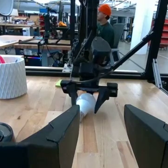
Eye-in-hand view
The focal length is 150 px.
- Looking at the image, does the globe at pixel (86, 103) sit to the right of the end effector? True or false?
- false
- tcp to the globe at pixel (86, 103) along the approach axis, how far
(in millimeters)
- Close to 281 millimetres.
